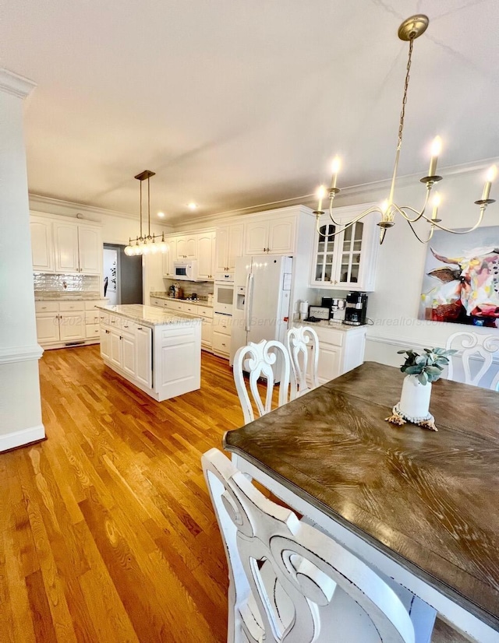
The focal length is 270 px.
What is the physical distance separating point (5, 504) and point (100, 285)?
4.38 meters

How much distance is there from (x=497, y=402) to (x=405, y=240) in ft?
7.24

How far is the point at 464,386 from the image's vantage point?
1762 mm

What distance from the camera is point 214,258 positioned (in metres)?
4.79

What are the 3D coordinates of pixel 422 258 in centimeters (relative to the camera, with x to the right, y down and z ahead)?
(196, -71, 306)

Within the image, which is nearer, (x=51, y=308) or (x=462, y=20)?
(x=462, y=20)

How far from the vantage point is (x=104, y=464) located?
6.57 feet

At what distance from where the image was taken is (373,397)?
1524 mm

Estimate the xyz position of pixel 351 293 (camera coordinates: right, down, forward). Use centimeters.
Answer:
(134, -37, 355)

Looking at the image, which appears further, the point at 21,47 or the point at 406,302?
the point at 406,302

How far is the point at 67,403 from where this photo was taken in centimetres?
286

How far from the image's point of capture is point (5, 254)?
1923mm

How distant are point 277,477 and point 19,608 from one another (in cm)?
128

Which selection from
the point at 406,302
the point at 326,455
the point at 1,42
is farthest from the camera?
the point at 406,302

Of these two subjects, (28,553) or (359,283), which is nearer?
(28,553)

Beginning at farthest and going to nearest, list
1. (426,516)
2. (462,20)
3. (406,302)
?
(406,302) → (462,20) → (426,516)

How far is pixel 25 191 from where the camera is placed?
198 cm

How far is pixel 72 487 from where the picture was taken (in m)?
1.77

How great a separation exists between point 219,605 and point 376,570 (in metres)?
0.78

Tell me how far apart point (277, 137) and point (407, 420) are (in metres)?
2.39

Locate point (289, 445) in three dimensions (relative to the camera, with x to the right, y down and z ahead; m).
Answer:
(0.16, 0.49, 1.06)

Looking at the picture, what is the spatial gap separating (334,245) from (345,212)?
1.31 feet

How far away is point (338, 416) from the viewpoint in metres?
1.31
